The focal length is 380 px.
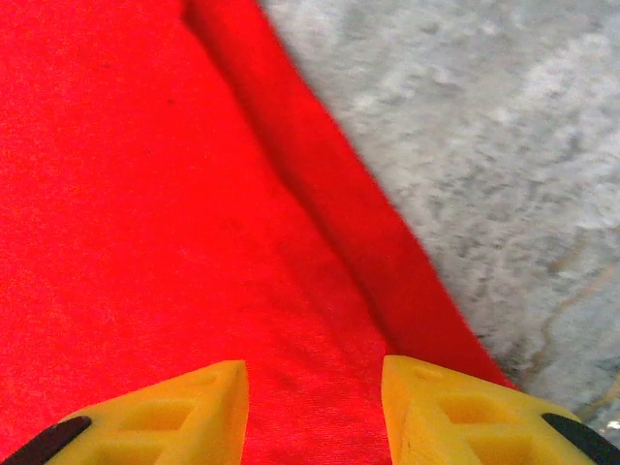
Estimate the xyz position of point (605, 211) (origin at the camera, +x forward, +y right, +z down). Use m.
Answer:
(0.075, 0.059, -0.004)

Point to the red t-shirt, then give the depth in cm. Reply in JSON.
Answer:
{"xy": [145, 194], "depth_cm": 12.7}

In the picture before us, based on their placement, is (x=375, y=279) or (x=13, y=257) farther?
(x=13, y=257)

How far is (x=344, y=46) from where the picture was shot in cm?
9.2

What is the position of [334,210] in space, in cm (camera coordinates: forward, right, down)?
(10.0, 0.6, -0.6)

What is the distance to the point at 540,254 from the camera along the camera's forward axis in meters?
0.081

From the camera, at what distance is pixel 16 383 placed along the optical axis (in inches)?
6.78

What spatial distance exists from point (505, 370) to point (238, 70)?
0.336 feet

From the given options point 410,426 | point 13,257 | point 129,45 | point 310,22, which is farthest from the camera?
point 13,257

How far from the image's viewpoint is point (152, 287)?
5.16 inches

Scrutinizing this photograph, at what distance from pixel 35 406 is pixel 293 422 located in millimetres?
133

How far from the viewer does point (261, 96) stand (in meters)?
0.103

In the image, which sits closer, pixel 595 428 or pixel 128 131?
pixel 595 428

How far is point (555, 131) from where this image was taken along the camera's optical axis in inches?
3.02

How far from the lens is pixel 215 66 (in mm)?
107

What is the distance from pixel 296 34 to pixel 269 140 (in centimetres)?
2.8

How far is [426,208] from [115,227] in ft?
0.352

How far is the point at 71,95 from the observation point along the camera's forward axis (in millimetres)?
133
